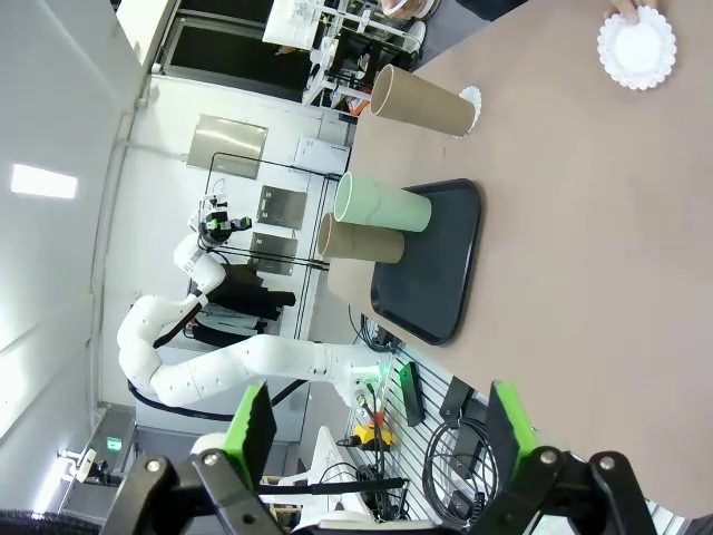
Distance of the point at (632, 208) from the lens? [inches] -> Somewhere near 12.8 inches.
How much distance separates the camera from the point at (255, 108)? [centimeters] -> It's about 425.3 centimeters away.
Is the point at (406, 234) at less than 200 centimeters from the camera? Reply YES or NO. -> YES.
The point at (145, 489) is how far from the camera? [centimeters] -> Roughly 7.9 centimeters.
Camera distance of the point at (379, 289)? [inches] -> Maybe 34.2 inches.
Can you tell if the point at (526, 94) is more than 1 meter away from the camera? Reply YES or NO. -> NO.
